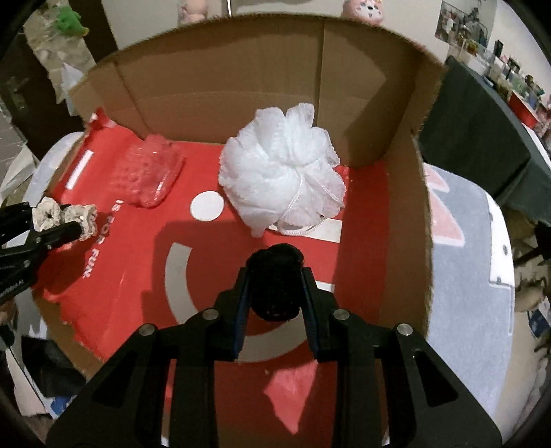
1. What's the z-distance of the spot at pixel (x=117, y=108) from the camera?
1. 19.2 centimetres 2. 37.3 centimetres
1. 19.2 centimetres
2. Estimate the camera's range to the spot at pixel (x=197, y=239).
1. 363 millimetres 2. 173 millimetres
2. 173 millimetres
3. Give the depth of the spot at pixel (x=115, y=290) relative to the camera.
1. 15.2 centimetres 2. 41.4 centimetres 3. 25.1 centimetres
1. 15.2 centimetres
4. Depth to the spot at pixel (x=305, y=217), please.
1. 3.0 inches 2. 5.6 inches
2. 5.6 inches
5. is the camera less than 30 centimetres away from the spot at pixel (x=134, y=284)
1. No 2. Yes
2. Yes
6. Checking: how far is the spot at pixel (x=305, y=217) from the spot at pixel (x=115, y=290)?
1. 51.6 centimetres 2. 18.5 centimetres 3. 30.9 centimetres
2. 18.5 centimetres
